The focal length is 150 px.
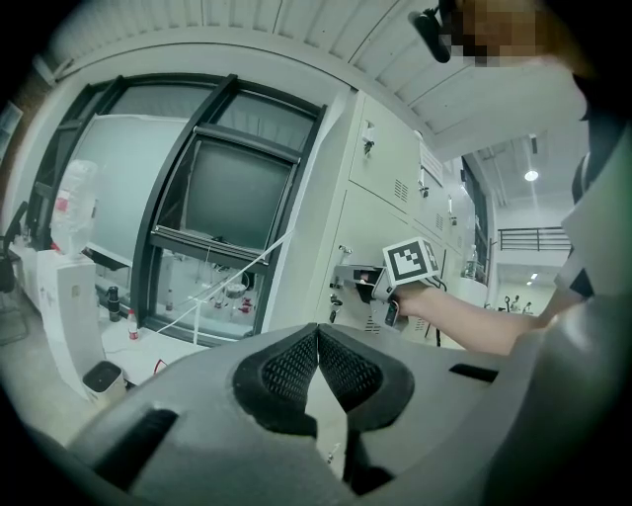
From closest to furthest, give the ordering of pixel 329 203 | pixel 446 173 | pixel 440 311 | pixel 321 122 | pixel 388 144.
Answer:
pixel 440 311 < pixel 329 203 < pixel 388 144 < pixel 446 173 < pixel 321 122

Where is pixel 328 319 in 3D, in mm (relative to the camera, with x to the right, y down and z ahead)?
(31, 178, 358)

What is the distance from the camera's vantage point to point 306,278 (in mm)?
383

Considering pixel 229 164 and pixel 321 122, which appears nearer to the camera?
pixel 229 164

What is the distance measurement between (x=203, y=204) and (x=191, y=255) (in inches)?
16.59

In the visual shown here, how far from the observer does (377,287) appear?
229mm

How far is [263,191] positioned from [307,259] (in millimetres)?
897

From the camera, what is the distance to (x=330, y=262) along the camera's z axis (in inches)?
14.15

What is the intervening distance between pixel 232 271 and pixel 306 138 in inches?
53.22

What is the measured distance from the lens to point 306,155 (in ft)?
3.48

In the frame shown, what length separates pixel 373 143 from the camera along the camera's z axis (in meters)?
0.38

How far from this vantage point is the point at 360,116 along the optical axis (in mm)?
401

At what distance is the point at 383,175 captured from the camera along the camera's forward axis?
427mm

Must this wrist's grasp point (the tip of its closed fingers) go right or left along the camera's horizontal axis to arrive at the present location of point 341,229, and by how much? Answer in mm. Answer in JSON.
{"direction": "right", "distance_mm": 55}

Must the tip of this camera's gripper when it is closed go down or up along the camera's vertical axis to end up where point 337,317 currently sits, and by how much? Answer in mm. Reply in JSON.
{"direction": "down", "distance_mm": 124}

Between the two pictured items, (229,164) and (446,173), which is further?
(229,164)

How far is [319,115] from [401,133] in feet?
3.68

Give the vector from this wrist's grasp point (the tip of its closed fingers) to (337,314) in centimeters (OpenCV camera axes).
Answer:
(4.7, 11.6, 25.8)

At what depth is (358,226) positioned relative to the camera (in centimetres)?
39.0

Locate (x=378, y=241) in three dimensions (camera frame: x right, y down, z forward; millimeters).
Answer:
(182, -25, 416)

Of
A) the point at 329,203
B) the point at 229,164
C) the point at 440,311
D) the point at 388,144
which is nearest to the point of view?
the point at 440,311

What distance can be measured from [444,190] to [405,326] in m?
0.76

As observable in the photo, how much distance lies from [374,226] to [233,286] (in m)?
1.44

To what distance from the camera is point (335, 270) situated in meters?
0.34

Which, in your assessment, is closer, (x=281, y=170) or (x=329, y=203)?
(x=329, y=203)

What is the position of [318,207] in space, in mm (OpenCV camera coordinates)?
(7, -135, 456)

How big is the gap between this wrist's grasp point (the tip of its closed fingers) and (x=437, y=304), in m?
0.21
